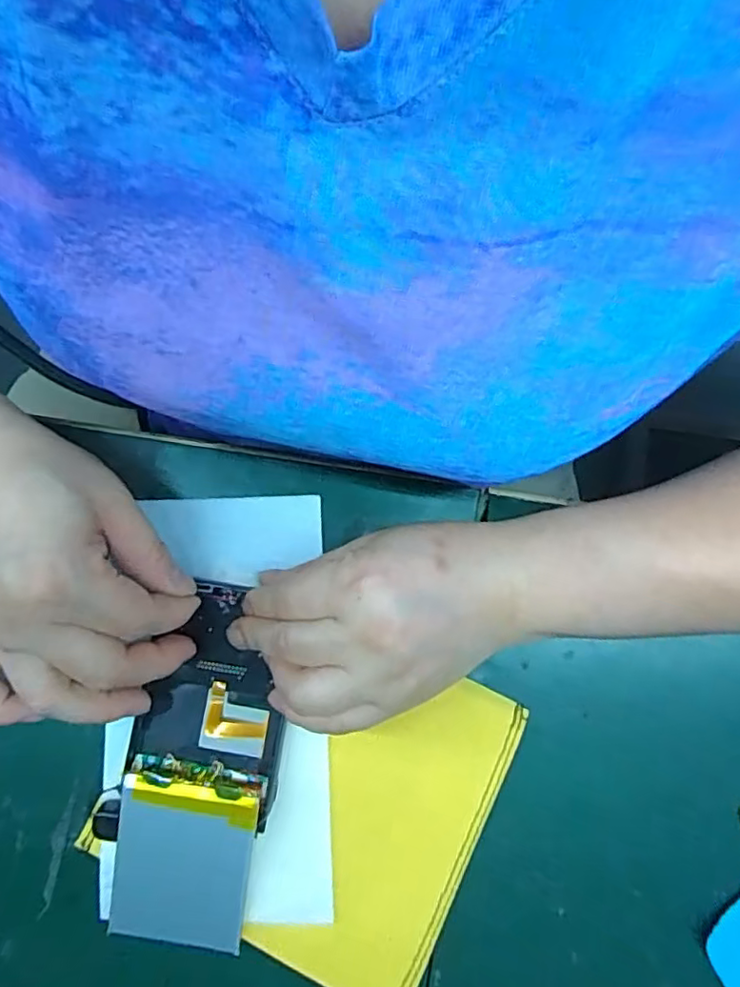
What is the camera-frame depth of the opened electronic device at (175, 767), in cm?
28.0
